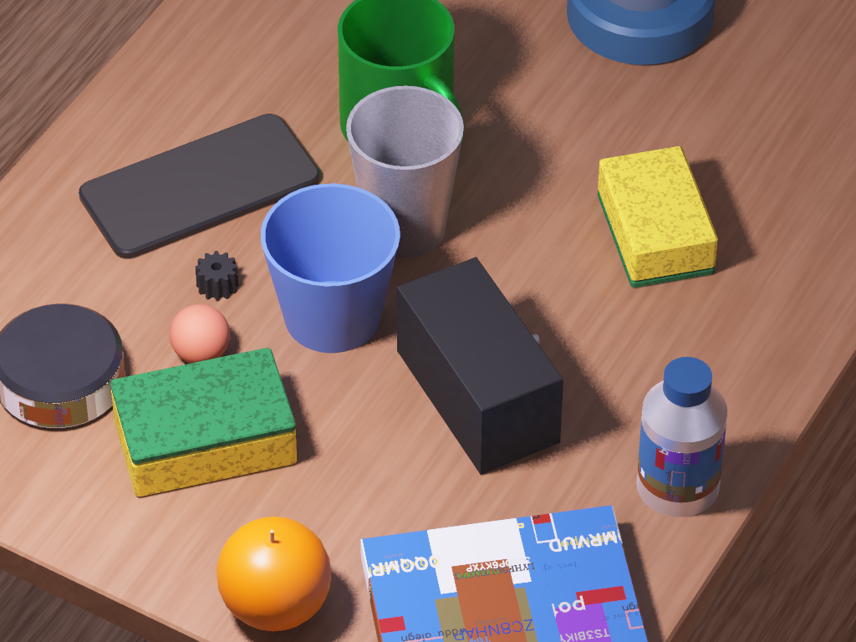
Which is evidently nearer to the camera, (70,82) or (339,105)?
(339,105)

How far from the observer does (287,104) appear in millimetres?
2473

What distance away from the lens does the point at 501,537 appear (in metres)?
2.194

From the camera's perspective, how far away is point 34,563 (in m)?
2.208

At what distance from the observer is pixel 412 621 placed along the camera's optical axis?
2150mm

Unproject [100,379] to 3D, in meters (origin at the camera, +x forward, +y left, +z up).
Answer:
(2.260, 0.211, -0.038)

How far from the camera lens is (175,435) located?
2.222 m

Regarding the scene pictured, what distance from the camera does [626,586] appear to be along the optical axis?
7.115ft

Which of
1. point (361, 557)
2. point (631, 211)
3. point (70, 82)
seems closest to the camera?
point (361, 557)

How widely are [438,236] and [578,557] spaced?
294 mm

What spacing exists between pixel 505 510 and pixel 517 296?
0.183m

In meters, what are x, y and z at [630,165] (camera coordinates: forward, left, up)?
(2.385, -0.138, 0.106)

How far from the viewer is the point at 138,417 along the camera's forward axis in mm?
2231

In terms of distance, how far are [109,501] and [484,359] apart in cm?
25.6

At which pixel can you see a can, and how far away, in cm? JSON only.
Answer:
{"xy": [58, 365], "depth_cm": 226.6}

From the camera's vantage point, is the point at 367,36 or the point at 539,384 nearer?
the point at 539,384

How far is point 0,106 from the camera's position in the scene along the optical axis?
3.348 meters

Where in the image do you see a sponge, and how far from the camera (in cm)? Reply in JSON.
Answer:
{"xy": [657, 216], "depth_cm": 235.3}

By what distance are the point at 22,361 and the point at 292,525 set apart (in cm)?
23.8
